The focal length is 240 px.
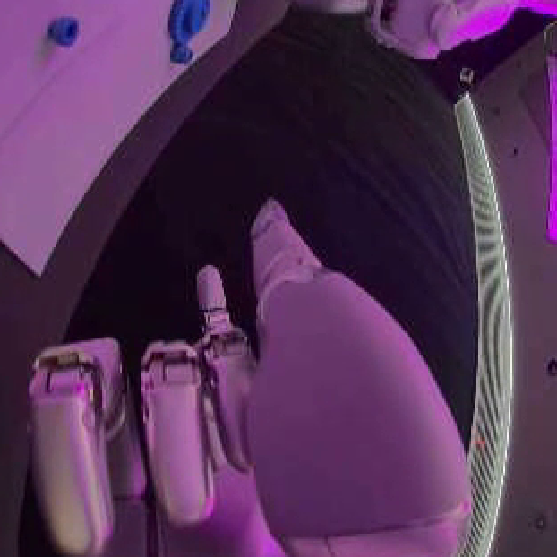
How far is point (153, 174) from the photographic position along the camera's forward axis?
32.8 centimetres

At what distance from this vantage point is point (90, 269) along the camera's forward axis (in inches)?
10.39

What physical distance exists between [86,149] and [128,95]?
6.1 cm

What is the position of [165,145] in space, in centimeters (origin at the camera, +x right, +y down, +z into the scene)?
(-17.6, -17.1, 34.3)

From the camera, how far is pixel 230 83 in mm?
423

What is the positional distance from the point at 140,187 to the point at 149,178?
0.018 metres

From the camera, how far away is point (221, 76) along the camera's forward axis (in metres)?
0.417

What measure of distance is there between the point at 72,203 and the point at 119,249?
0.113 meters

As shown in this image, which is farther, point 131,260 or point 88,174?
point 131,260

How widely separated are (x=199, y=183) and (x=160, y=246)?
100 mm

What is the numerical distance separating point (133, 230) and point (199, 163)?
0.133m

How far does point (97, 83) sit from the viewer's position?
143mm

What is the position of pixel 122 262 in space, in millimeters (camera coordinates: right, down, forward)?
(-209, -22, 288)

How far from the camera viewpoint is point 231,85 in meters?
0.424

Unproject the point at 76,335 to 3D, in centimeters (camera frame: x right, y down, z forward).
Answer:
(-26.2, 5.1, 24.5)

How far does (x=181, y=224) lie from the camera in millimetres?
333

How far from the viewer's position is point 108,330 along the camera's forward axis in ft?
0.873

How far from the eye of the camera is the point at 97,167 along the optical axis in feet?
0.657

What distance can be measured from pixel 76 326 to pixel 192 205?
21.3 cm
